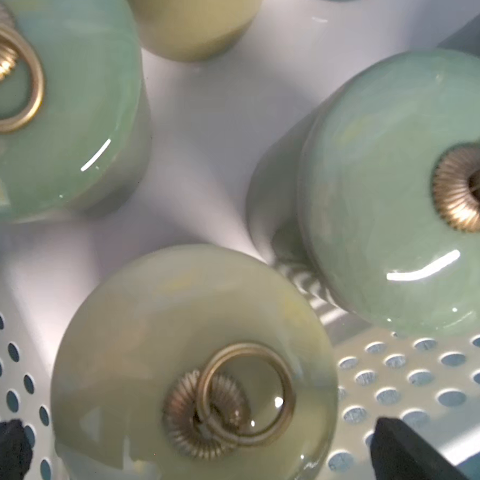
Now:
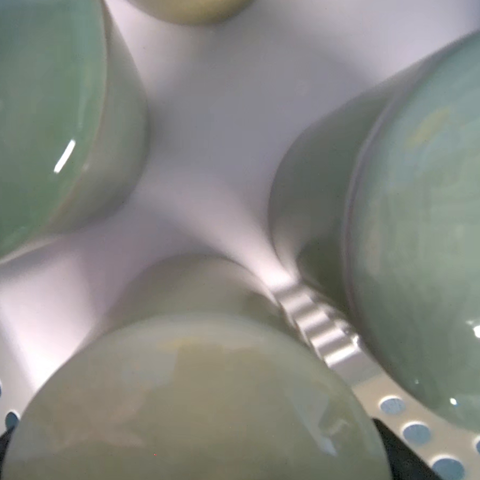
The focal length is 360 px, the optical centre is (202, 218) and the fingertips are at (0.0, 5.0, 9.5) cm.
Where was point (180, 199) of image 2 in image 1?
[174, 198]
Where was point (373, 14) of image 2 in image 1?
[323, 58]
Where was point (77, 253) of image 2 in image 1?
[87, 243]
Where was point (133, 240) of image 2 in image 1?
[134, 232]
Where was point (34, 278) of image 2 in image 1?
[48, 264]
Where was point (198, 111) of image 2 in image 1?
[189, 128]
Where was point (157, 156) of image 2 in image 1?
[156, 164]
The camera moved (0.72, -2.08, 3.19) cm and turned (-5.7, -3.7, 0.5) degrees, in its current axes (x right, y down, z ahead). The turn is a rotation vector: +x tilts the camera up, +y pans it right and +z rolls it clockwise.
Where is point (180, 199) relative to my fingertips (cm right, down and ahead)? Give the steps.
Match in image 1: (174, 198)
Lens distortion: small
Without the rotation = (174, 198) rotated by (5.7, 3.7, -0.5) degrees = (197, 162)
Disparity in y = 162 − 199 = -37 px
Pixels from centre = 162 − 218 = -56 px
Depth = (focal length × move down − pixels from centre × move ahead) ÷ disparity = (360 × (-2.08) − (-56) × 3.19) ÷ (-37) = (-748.8 − (-178.64)) ÷ (-37) = -570.16 ÷ (-37) = 15.4 cm
Right of the camera = (x − centre x) × depth ÷ focal length = (180 − 202) × 15.4 ÷ 360 = -0.9 cm
Down from the camera = (y − centre y) × depth ÷ focal length = (199 − 218) × 15.4 ÷ 360 = -0.8 cm
Offset = (right, down, depth) − fingertips = (-0.9, -0.8, 15.4) − (0.0, 5.0, 9.5) = (-0.9, -5.8, 5.9) cm
Is that point where the fingertips would close? no
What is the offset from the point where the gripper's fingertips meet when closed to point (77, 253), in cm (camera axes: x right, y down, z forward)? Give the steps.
Match in image 1: (87, 243)
Lens distortion: small
Without the rotation = (87, 243) rotated by (5.7, 3.7, -0.5) degrees = (112, 208)
Disparity in y = 208 − 253 = -45 px
Pixels from centre = 208 − 218 = -10 px
Depth = (focal length × move down − pixels from centre × move ahead) ÷ disparity = (360 × (-2.08) − (-10) × 3.19) ÷ (-45) = (-748.8 − (-31.9)) ÷ (-45) = -716.9 ÷ (-45) = 15.9 cm
Right of the camera = (x − centre x) × depth ÷ focal length = (77 − 202) × 15.9 ÷ 360 = -5.5 cm
Down from the camera = (y − centre y) × depth ÷ focal length = (253 − 218) × 15.9 ÷ 360 = 1.5 cm
Offset = (right, down, depth) − fingertips = (-5.5, 1.5, 15.9) − (0.0, 5.0, 9.5) = (-5.5, -3.5, 6.4) cm
Is that point where the fingertips would close? no
